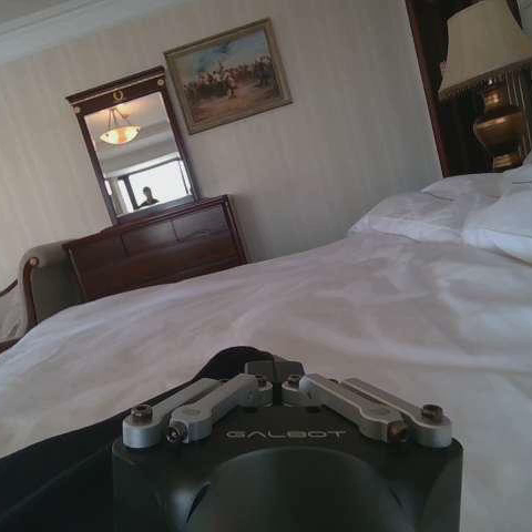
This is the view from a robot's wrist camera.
Operator: How wide does the framed painting at (228, 78) measure, in m? Tell me briefly.
Robot: Around 0.79 m across.
Operator: Let me know the depth of the framed painting at (228, 78). Use m. Tell me briefly.
Robot: I'd estimate 3.12 m.
